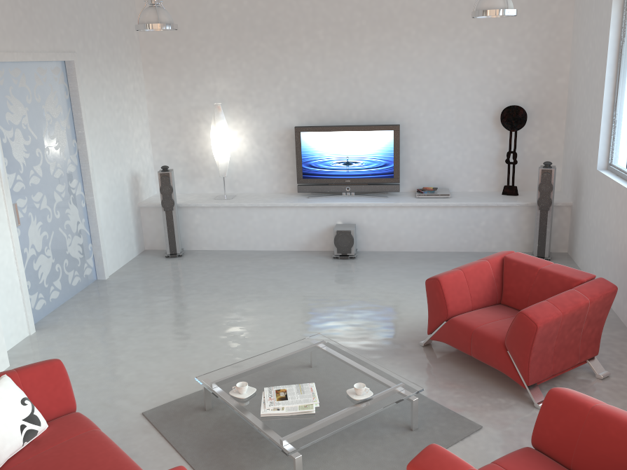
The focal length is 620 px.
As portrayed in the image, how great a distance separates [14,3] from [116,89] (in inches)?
78.7

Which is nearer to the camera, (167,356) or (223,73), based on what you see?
(167,356)

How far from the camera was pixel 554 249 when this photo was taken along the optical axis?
7.66 meters

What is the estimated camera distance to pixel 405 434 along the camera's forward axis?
161 inches

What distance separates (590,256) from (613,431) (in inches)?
161

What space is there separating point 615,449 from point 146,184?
273 inches

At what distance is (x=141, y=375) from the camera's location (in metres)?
5.05

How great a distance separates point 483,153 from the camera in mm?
8049

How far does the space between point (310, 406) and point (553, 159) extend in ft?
18.0

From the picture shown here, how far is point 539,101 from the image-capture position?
7774 mm

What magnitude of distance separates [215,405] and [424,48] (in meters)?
5.30

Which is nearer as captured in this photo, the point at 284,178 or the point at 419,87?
the point at 419,87

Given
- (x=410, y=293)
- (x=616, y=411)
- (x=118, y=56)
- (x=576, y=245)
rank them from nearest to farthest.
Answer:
(x=616, y=411) → (x=410, y=293) → (x=576, y=245) → (x=118, y=56)

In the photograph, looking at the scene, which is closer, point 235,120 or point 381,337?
point 381,337

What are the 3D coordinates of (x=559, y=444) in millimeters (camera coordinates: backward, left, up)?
(-3154, -1267, -1079)

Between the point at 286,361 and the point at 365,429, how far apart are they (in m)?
0.78

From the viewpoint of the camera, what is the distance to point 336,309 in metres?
6.19

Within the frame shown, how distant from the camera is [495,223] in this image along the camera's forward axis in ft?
25.2

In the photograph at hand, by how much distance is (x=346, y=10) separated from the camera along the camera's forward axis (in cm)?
782

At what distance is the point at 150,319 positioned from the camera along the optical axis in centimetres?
615

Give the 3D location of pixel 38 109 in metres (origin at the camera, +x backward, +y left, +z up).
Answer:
(-6.22, 2.71, 1.24)

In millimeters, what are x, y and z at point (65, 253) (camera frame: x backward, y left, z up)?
(-6705, 2646, -203)

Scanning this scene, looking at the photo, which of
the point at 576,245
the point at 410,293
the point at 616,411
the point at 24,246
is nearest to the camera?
the point at 616,411
